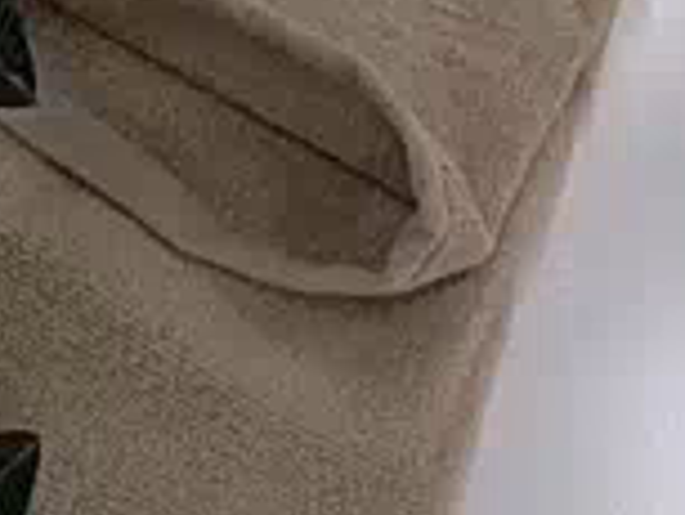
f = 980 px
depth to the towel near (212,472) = 21.7 cm
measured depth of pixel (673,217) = 34.6 cm
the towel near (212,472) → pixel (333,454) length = 3.0 cm
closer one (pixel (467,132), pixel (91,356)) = pixel (91,356)
